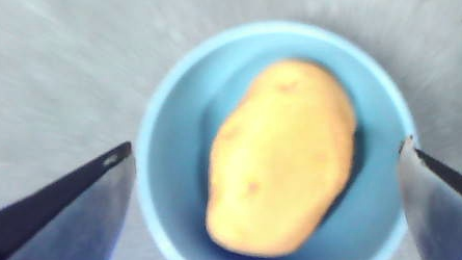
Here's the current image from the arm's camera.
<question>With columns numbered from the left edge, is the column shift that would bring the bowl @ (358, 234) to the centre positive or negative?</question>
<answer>negative</answer>
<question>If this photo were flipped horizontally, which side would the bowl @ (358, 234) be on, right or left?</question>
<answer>left</answer>
